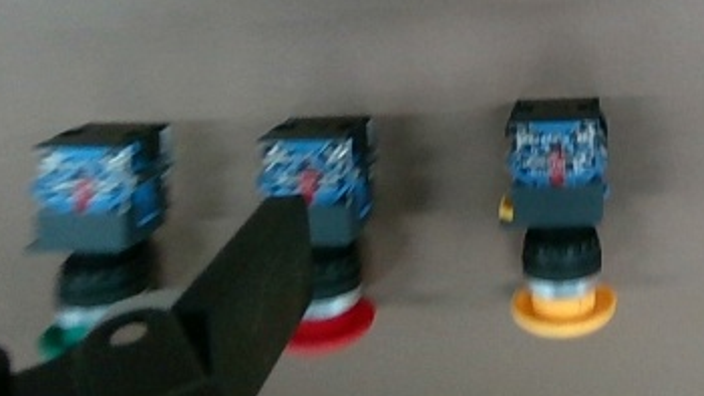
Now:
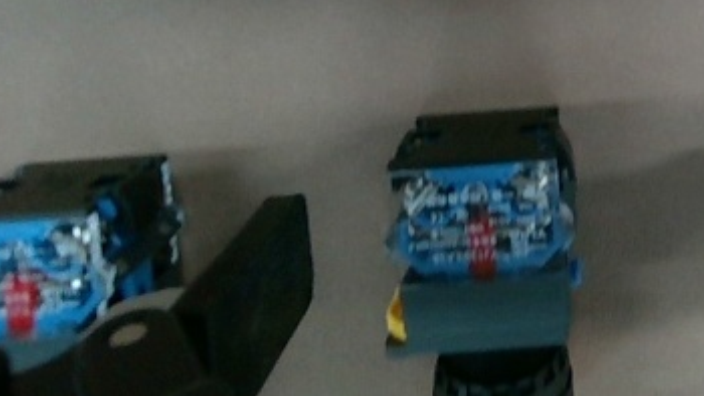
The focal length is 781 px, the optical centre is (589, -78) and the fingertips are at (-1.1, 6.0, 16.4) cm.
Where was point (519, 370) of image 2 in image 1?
[572, 239]
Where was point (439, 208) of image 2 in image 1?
[534, 145]
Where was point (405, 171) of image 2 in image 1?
[517, 123]
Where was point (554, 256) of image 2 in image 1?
[595, 175]
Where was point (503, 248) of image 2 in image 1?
[568, 169]
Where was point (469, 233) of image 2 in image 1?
[550, 160]
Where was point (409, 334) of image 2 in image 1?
[513, 216]
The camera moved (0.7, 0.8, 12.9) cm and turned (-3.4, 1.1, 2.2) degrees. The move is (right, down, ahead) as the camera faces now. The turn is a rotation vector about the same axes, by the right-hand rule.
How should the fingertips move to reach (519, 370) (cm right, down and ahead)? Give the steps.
Match in image 1: (572, 239)
Lens distortion: small
Without the rotation = (572, 239) rotated by (3.4, -1.1, -2.2) degrees = (569, 187)
Parallax in y = 187 - 370 = -183 px
Pixels from centre = 187 - (-78) = 265 px
Depth = (focal length * move down - pixels from centre * move ahead) / parallax = (781 * 0.8 - 265 * 12.9) / (-183) = (624.8 - 3418.5) / (-183) = -2793.7 / (-183) = 15.3 cm
Right of the camera = (x - centre x) * depth / focal length = (519 - 589) * 15.3 / 781 = -1.4 cm
Down from the camera = (y - centre y) * depth / focal length = (370 - (-78)) * 15.3 / 781 = 8.8 cm
From the fingertips = (right, down, depth) - fingertips = (-1.4, 8.8, 15.3) - (-1.1, 6.0, 16.4) = (-0.3, 2.8, -1.1) cm
Would the fingertips close on that exact spot? no
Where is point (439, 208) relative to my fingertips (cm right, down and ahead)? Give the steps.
Match in image 1: (534, 145)
Lens distortion: small
Without the rotation = (534, 145) rotated by (3.4, -1.1, -2.2) degrees = (527, 98)
Parallax in y = 98 - 208 = -110 px
Pixels from centre = 98 - (-78) = 176 px
Depth = (focal length * move down - pixels from centre * move ahead) / parallax = (781 * 0.8 - 176 * 12.9) / (-110) = (624.8 - 2270.4) / (-110) = -1645.6 / (-110) = 15.0 cm
Right of the camera = (x - centre x) * depth / focal length = (439 - 589) * 15.0 / 781 = -2.9 cm
Down from the camera = (y - centre y) * depth / focal length = (208 - (-78)) * 15.0 / 781 = 5.5 cm
From the fingertips = (right, down, depth) - fingertips = (-2.9, 5.5, 15.0) - (-1.1, 6.0, 16.4) = (-1.8, -0.5, -1.4) cm
Would the fingertips close on that exact spot? yes
